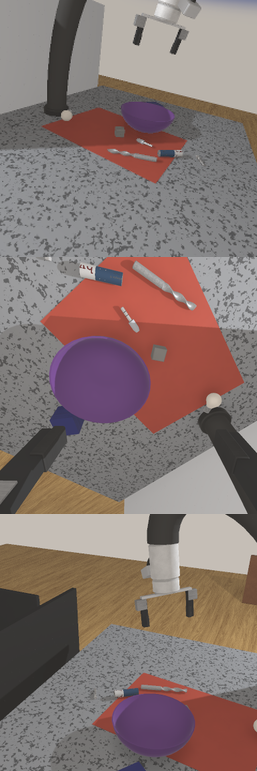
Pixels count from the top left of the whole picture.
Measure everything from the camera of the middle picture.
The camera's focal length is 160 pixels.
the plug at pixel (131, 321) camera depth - 32.4 centimetres
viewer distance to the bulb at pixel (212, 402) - 39.2 centimetres
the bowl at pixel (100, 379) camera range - 39.9 centimetres
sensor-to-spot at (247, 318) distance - 32.6 centimetres
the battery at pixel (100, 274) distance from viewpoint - 28.1 centimetres
